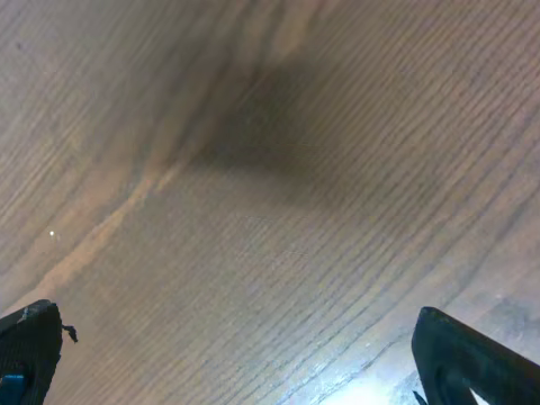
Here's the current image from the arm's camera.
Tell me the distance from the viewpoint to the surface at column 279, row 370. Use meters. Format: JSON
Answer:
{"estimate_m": 0.22}
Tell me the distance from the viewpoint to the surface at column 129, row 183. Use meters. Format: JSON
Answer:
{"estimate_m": 0.25}
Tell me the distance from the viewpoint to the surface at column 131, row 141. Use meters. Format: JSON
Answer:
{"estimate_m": 0.25}
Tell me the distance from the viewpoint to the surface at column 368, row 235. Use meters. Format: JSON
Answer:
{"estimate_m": 0.22}
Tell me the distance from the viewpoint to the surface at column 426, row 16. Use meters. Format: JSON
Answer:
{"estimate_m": 0.22}
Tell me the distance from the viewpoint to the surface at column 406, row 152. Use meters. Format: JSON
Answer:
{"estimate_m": 0.22}
